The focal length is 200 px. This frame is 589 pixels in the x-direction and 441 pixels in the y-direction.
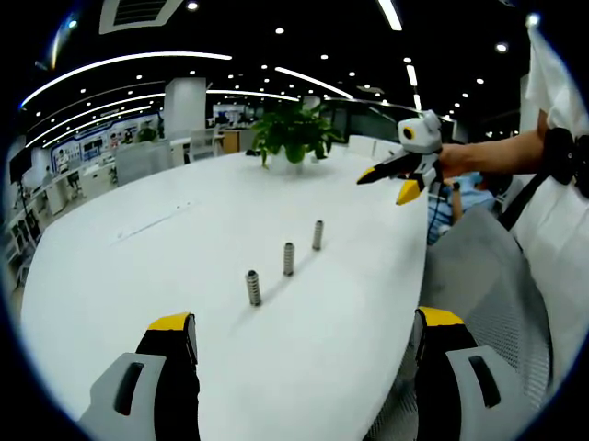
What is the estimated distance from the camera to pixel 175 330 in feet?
0.229

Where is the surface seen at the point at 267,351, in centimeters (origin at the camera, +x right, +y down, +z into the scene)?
(-4.0, 14.6, 18.8)

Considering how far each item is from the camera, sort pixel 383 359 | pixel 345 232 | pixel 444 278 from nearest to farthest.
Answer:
pixel 383 359 < pixel 444 278 < pixel 345 232

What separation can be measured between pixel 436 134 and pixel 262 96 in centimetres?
672.3

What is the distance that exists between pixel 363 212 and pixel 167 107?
5.963 meters

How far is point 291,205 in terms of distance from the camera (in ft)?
1.738

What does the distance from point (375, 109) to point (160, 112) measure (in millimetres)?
6485

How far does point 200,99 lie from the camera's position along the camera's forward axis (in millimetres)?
4159

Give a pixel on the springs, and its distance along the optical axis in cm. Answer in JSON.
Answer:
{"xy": [287, 260], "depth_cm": 28.3}

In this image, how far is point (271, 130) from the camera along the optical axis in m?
0.678

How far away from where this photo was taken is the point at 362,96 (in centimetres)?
498.8

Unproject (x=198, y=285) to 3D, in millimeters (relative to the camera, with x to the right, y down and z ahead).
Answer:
(-160, 94, 261)

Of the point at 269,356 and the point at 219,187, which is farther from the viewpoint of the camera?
the point at 219,187

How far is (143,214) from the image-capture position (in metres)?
0.435

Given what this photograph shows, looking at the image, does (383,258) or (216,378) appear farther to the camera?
(383,258)

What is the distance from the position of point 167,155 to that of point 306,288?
4.646 feet

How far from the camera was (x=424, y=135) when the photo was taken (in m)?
0.267

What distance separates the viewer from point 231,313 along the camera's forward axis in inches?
8.95
